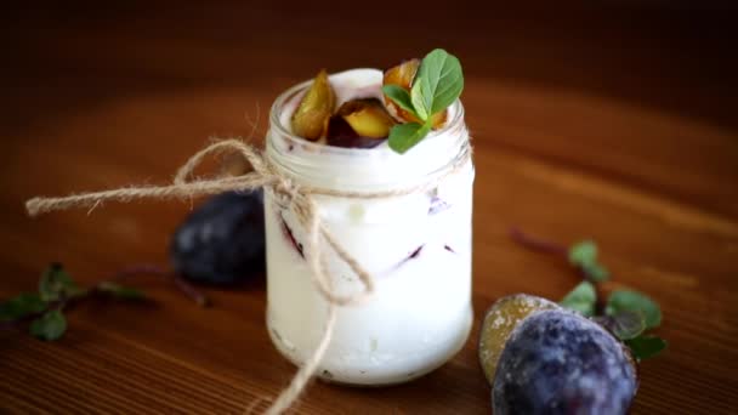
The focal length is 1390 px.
If I'm looking through this camera, how far away is the glass mason jar near x=379, y=244? (in mm) Answer in JSON.
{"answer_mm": 439}
Give the depth of the plum slice near x=314, y=109 relative to the camera. (in mm) Answer in JSON.
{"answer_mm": 446}
how far away is the sugar-coated plum half near x=505, y=327 from the camera in this shot
(in mm) Answer in JSON.
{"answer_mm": 454}
How much distance separates the camera from the green leaf sprig on table near x=617, y=305? (in mm) Answer in JSON.
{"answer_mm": 507}
What's the z-distance of the mint sprig near x=425, y=97 from the camera? (in mm) Answer in JSON.
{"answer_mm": 435}
